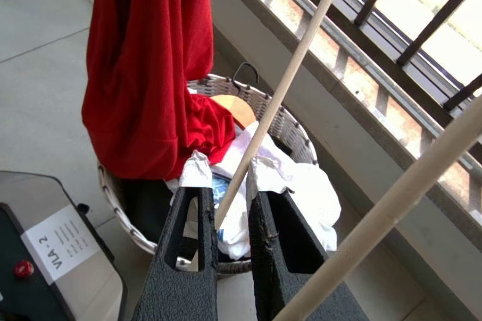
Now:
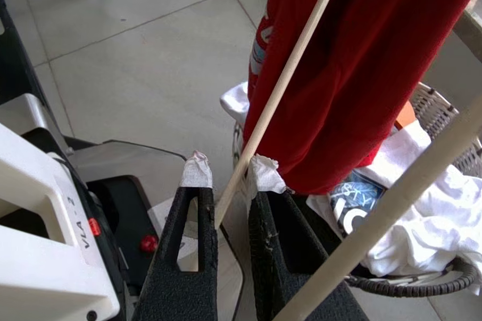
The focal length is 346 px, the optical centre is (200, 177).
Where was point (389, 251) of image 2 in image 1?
[241, 235]
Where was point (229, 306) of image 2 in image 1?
[111, 316]
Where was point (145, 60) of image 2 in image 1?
[22, 90]
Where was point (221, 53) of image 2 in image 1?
hidden
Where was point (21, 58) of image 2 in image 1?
out of view
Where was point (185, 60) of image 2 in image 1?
[65, 89]
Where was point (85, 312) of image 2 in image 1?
out of view
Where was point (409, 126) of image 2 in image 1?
[249, 126]
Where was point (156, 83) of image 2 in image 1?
[35, 113]
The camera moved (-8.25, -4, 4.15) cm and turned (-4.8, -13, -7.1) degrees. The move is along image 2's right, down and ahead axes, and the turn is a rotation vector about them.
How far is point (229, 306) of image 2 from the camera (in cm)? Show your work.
In image 1: (111, 316)
Lens distortion: small
Corrected for the turn = (111, 316) rotated by (4.8, 13, 7.1) degrees = (179, 273)
Shift in x = 179 - 229 = -50 px
Pixels from centre = 179 - 200 = -21 px
Depth = (focal length · move right - pixels from centre · move ahead) / shift = (346 · (-8.25) - (-21) · 4.15) / (-50) = (-2854.5 - (-87.15)) / (-50) = -2767.35 / (-50) = 55.3 cm
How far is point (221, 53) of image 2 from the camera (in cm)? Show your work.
In image 1: hidden, so can't triangulate
Depth ≈ 101.8 cm
